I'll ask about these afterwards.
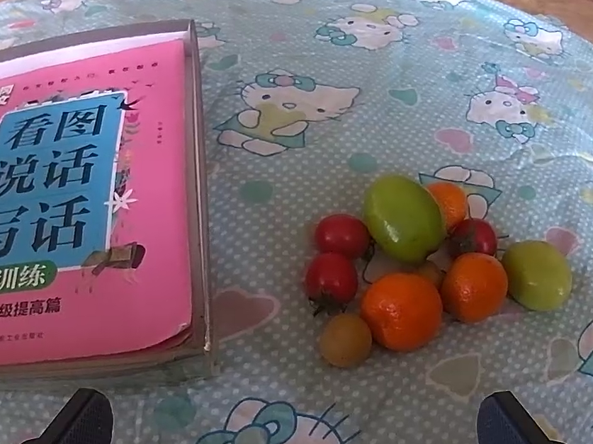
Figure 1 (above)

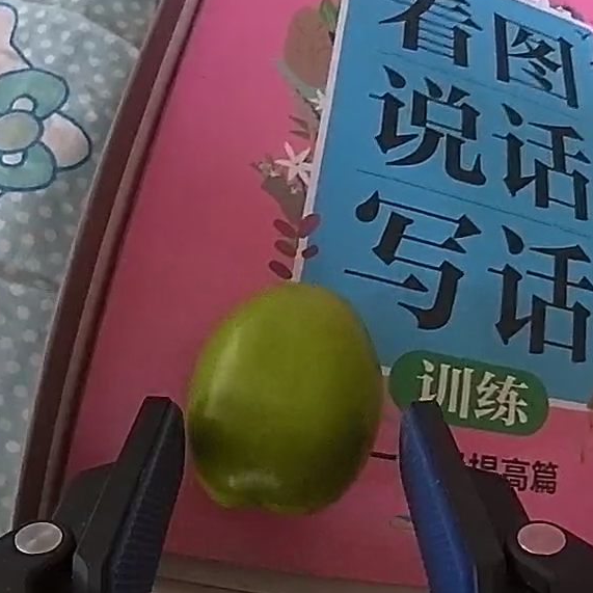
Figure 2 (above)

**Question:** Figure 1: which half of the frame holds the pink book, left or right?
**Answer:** left

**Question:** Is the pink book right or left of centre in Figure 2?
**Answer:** right

